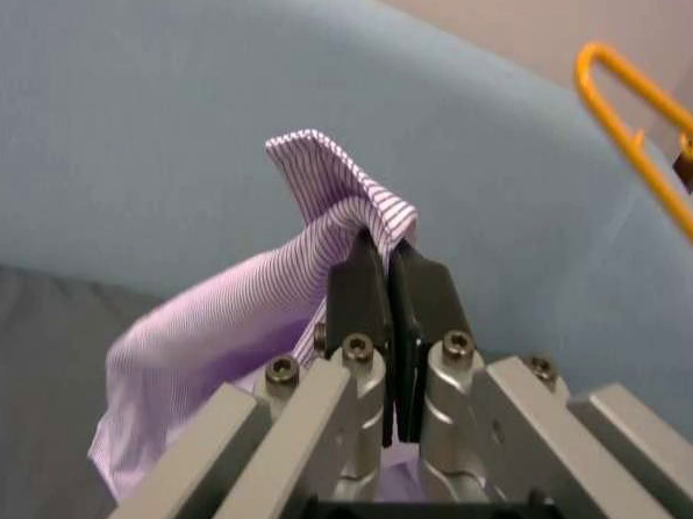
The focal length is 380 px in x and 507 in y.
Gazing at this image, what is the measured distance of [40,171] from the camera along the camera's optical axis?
450mm

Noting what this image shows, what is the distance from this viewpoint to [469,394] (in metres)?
0.083

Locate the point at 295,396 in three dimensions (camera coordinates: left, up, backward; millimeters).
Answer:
(10, -20, -73)

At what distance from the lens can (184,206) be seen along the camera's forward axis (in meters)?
0.500

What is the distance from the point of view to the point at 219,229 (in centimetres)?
52.1

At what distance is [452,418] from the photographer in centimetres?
8.8

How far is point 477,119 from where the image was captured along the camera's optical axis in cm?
54.1

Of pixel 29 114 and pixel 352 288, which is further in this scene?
pixel 29 114

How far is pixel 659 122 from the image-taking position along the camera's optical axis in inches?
30.09

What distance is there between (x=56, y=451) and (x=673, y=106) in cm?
103.1

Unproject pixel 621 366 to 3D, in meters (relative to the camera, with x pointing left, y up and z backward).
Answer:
(-0.460, -0.134, -0.627)

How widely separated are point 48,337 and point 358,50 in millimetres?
450

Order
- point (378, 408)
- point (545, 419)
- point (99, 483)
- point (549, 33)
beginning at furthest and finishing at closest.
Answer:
point (549, 33) → point (99, 483) → point (378, 408) → point (545, 419)

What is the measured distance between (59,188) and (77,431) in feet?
0.770

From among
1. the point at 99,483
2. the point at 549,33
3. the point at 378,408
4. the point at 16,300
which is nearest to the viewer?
the point at 378,408

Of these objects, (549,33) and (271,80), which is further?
(549,33)

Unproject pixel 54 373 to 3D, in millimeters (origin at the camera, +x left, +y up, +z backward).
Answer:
(314, -92, -398)

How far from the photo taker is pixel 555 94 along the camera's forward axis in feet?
1.948

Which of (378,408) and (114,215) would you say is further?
(114,215)

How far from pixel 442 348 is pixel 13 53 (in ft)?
1.740

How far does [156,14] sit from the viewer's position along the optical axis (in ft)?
1.370

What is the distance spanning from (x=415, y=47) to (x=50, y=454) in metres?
0.531

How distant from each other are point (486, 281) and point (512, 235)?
0.073m
